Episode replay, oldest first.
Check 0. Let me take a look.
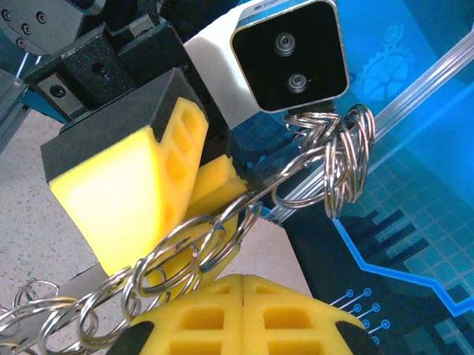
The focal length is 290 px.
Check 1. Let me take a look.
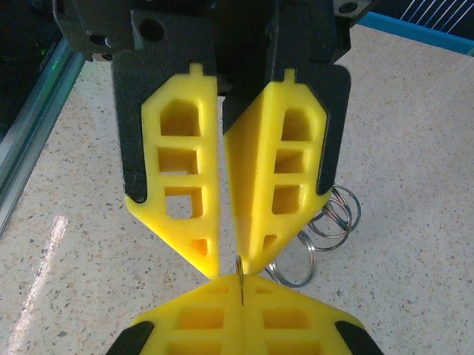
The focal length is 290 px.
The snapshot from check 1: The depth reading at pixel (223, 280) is 0.084 metres.
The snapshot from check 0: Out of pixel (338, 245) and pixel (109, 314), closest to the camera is pixel (109, 314).
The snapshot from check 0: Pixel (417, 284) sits 0.601 metres from the camera.
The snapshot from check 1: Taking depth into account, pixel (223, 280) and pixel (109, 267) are 0.177 metres apart.
